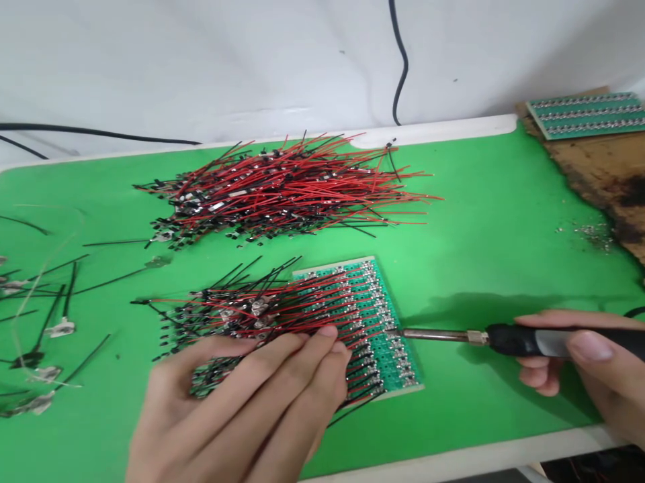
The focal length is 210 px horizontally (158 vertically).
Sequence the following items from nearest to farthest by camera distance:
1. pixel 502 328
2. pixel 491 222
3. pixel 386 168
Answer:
pixel 502 328
pixel 491 222
pixel 386 168

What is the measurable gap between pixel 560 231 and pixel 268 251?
269mm

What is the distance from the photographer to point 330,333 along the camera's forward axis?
149 millimetres

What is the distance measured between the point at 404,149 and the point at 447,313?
0.727 ft

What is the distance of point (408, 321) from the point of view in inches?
6.41

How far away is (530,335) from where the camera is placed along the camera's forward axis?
10.3 centimetres

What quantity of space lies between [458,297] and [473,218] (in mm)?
98

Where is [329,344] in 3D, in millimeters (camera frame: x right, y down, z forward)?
(6, 88, 139)

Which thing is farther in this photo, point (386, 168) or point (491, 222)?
point (386, 168)

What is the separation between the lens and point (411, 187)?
8.08 inches

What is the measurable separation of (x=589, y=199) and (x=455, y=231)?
0.14 metres

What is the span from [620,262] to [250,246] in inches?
12.97

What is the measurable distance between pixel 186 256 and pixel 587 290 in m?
0.35

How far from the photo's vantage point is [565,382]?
0.349ft

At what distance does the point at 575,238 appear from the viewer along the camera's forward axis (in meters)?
0.16

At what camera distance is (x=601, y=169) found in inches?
6.87

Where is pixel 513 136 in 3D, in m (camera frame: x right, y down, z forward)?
(0.213, -0.157, 0.209)

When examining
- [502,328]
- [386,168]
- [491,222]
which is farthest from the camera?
[386,168]

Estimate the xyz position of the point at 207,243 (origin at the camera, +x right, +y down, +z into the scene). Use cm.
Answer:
(-9.9, 0.3, 21.0)

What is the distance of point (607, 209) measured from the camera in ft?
0.53

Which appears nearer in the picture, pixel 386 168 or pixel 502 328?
pixel 502 328

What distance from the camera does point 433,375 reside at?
0.474ft
